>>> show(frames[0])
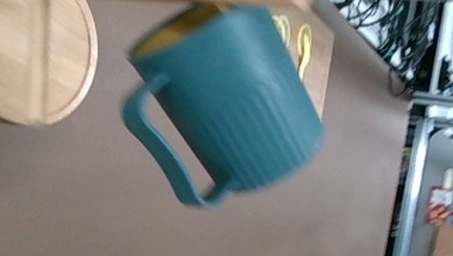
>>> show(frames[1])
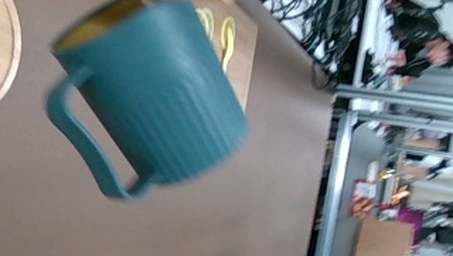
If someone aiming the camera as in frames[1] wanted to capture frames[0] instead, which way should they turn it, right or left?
left
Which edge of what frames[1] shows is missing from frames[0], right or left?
right
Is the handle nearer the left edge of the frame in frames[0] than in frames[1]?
no
